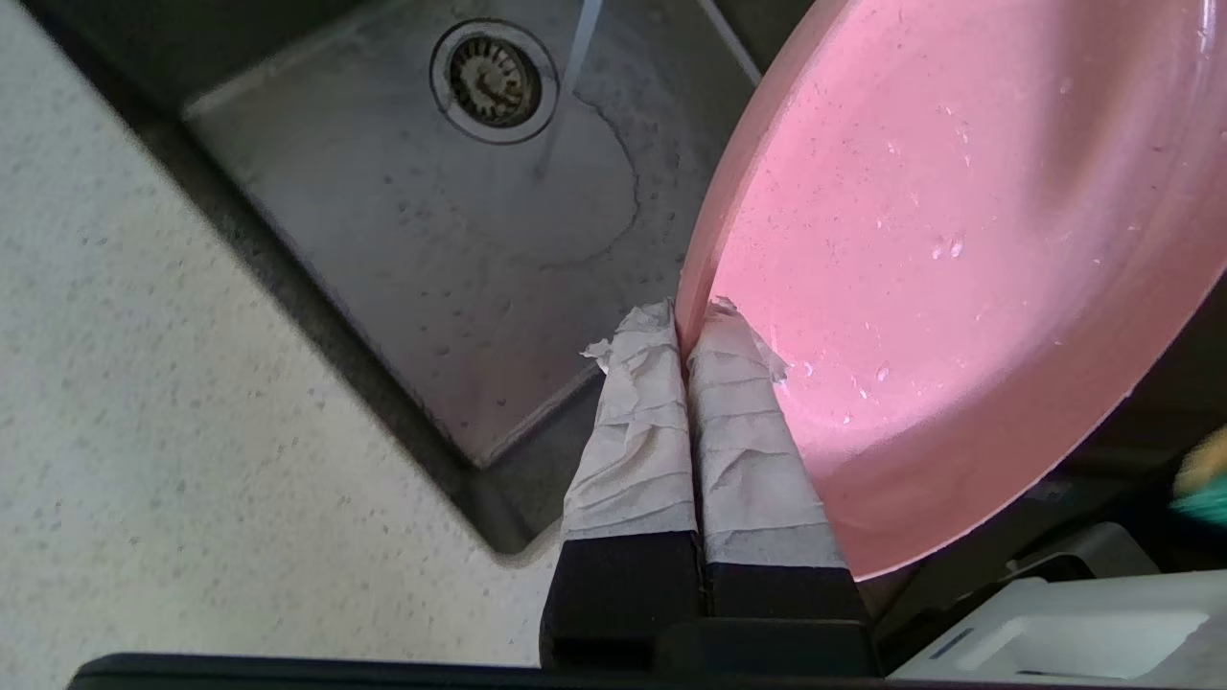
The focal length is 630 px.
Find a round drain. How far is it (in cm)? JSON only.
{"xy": [492, 65], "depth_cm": 58.5}
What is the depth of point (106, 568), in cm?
28.5
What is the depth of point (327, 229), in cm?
52.7
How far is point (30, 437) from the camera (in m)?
0.279
